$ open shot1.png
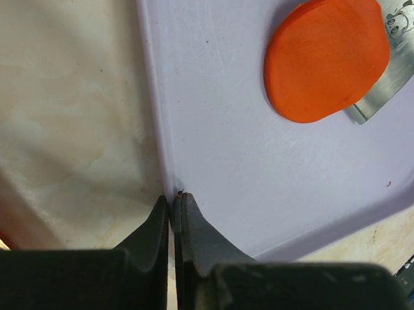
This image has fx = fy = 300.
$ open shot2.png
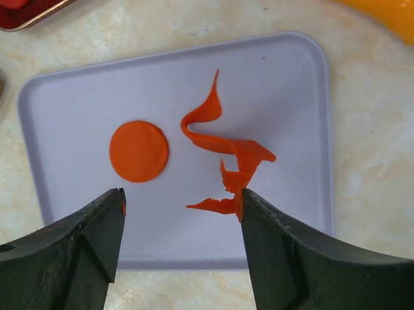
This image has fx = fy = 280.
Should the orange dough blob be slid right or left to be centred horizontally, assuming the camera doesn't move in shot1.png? Left
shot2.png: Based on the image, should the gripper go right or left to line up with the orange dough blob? Left
